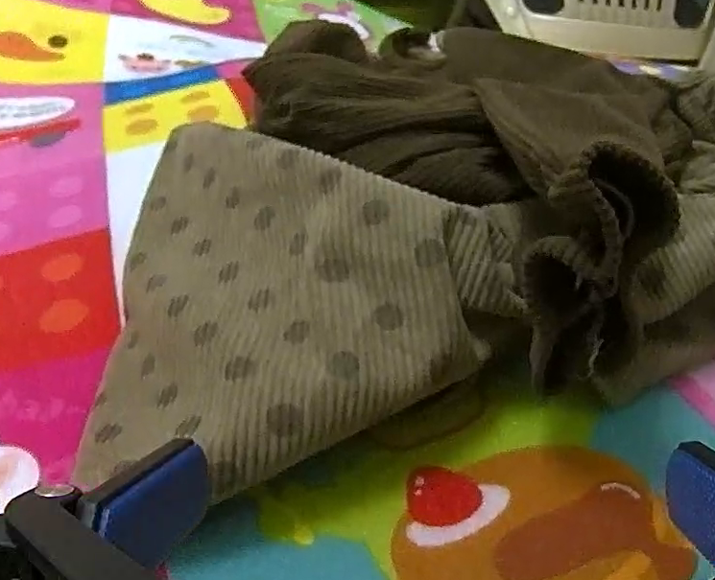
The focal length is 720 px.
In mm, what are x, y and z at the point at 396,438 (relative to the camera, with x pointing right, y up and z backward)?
(12, -48, -232)

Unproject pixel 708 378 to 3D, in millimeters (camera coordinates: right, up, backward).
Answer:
(136, -35, -257)

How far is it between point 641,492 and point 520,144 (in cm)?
12.3

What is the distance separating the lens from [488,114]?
10.38 inches

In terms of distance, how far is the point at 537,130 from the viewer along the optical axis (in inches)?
9.85

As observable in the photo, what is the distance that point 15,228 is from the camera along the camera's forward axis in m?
0.34

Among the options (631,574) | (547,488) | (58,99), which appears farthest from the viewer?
(58,99)

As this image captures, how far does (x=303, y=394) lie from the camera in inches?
7.88

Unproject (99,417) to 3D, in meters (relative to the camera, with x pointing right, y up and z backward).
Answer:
(-0.085, -0.041, -0.223)

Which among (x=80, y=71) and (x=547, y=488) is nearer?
(x=547, y=488)

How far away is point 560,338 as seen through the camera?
0.662ft

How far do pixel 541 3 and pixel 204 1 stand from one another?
1.652 feet

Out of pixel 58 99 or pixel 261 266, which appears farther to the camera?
pixel 58 99

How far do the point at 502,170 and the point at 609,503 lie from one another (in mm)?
129

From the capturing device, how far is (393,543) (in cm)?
20.0

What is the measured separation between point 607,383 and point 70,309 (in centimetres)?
21.4

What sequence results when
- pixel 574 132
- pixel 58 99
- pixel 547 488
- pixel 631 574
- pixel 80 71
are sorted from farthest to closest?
pixel 80 71, pixel 58 99, pixel 574 132, pixel 547 488, pixel 631 574

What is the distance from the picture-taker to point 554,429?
0.24 m

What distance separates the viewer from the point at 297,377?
20.5 cm

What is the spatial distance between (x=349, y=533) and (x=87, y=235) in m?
0.21

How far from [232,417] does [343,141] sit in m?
0.12

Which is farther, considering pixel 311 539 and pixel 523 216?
pixel 523 216

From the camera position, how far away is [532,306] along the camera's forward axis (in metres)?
0.20
